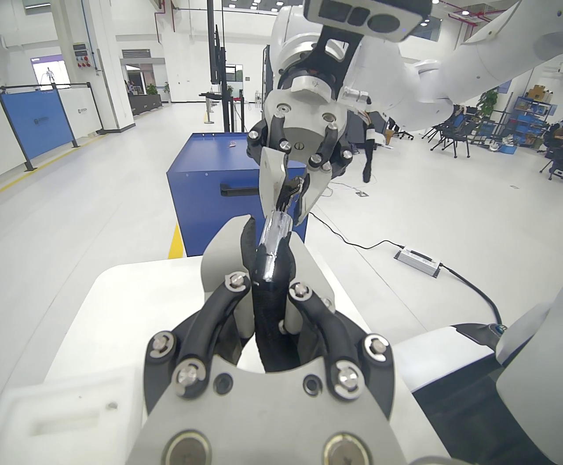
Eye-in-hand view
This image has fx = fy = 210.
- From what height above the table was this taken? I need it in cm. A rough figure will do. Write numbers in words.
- Thirty-eight centimetres.
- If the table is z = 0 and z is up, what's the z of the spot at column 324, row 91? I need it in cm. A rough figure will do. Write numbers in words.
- Thirty-nine centimetres.
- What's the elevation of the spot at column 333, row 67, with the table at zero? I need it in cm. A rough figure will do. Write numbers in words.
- Forty-one centimetres.
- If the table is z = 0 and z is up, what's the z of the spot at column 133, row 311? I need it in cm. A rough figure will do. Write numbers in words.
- Zero centimetres.
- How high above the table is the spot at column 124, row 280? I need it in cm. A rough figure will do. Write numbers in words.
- Zero centimetres.
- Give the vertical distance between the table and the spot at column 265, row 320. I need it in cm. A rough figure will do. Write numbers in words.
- Twenty-nine centimetres.
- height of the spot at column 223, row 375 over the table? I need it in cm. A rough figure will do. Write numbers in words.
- Thirty-two centimetres.
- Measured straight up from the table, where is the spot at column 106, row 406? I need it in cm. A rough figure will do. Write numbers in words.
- Three centimetres.
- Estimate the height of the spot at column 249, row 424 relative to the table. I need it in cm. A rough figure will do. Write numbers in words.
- Thirty-two centimetres.
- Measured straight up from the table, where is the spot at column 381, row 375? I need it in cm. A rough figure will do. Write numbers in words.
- Thirty-one centimetres.
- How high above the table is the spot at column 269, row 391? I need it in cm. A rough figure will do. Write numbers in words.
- Thirty-two centimetres.
